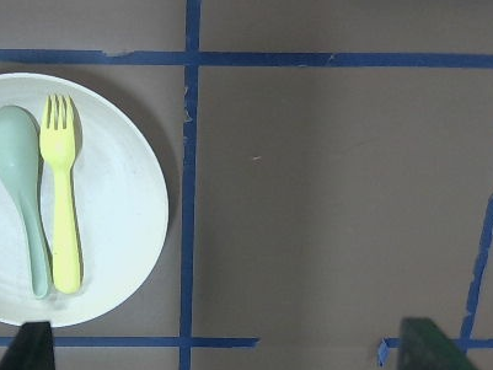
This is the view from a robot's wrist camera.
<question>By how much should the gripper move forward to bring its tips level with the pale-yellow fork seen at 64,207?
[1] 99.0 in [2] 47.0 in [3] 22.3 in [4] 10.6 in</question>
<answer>[4]</answer>
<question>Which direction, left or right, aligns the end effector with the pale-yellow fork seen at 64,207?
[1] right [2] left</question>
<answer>[2]</answer>
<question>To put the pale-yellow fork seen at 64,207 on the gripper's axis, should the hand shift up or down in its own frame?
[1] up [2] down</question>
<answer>[2]</answer>
